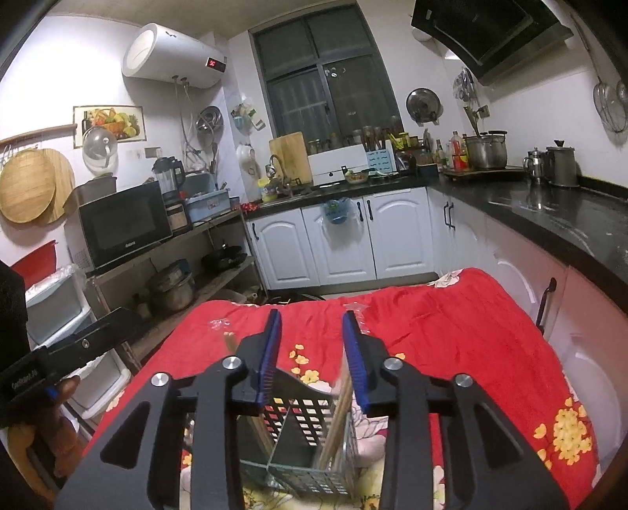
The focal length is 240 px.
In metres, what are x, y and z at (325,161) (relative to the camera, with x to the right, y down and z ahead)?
(0.111, -0.830, 1.944)

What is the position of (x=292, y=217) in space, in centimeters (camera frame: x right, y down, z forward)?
(-13.2, -27.5, 160.4)

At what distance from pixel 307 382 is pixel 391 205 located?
1284mm

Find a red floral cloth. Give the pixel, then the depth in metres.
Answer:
(451, 326), 0.354 metres

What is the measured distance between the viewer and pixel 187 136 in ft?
5.142

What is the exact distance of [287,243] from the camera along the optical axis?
1684mm

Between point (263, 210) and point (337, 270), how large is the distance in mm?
665

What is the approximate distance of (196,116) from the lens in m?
1.619

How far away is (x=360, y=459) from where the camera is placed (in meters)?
0.201

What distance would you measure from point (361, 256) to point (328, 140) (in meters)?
1.088

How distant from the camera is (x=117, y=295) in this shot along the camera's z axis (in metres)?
0.988

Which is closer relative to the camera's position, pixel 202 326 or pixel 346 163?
pixel 202 326

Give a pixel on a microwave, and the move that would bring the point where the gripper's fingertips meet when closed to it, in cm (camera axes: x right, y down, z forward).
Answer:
(122, 224), offset (-75.7, -17.1, 60.3)

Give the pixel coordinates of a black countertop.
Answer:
(550, 212)

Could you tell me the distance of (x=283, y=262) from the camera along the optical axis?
175.2 centimetres

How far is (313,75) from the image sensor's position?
1.799 meters

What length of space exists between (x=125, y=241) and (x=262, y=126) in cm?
167.0

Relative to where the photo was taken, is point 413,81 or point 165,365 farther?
point 413,81

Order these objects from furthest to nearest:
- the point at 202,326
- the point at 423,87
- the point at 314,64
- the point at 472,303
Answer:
the point at 314,64
the point at 423,87
the point at 202,326
the point at 472,303

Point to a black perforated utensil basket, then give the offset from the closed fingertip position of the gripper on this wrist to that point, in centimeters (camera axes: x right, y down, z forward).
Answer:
[310, 416], offset (-0.3, 12.0, 7.2)

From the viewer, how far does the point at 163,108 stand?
4.241 ft
